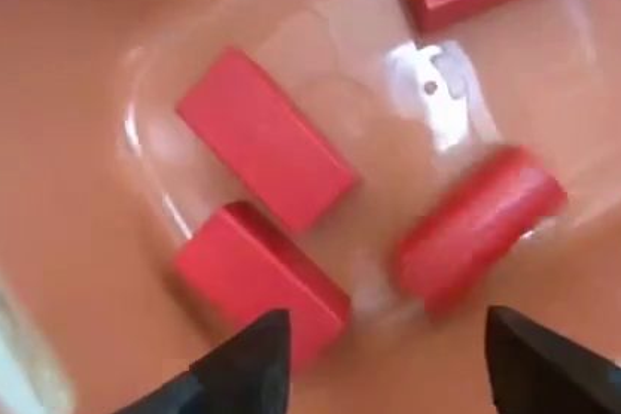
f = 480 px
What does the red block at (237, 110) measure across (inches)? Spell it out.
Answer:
One inch.
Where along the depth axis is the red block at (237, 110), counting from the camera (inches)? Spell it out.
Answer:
Six inches.
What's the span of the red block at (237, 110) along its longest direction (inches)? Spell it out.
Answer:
Two inches.
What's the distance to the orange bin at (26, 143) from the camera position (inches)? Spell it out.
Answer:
Six inches.
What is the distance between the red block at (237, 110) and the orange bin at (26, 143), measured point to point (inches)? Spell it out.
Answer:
Three inches.
